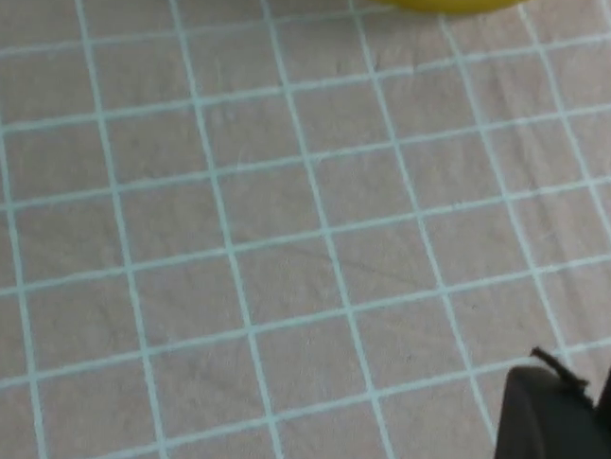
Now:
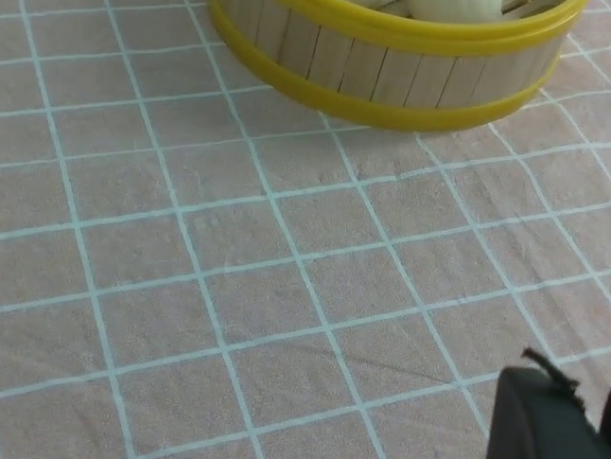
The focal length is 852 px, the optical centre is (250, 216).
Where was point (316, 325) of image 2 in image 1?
[317, 228]
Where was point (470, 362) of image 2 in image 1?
[454, 270]
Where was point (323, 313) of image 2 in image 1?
[325, 216]
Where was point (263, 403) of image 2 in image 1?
[261, 303]
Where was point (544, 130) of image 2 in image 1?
[573, 14]
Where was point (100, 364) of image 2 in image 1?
[119, 260]
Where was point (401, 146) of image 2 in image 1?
[424, 32]
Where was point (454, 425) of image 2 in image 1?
[430, 330]
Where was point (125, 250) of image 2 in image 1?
[145, 144]
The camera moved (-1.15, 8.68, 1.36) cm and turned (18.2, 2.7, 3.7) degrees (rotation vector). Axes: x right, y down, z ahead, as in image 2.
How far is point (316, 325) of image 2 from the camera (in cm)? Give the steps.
Match in image 1: (317, 228)
Lens distortion: small
With the camera's turn undone = (317, 228) rotated by (-18.2, -2.7, -3.7) degrees = (289, 506)
Parallax in y = 506 - 325 = 181 px
Pixels from centre = 506 - 216 = 290 px
Depth = (focal length · move down - pixels from centre · move ahead) / parallax = (852 · 8.68 - 290 · 1.36) / 181 = (7395.36 - 394.4) / 181 = 7000.96 / 181 = 38.7 cm
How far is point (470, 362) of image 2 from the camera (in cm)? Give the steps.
Match in image 1: (454, 270)
Lens distortion: small
With the camera's turn undone = (454, 270) rotated by (-18.2, -2.7, -3.7) degrees = (437, 542)
Parallax in y = 542 - 362 = 180 px
Pixels from centre = 542 - 216 = 326 px
Depth = (focal length · move down - pixels from centre · move ahead) / parallax = (852 · 8.68 - 326 · 1.36) / 180 = (7395.36 - 443.36) / 180 = 6952 / 180 = 38.6 cm
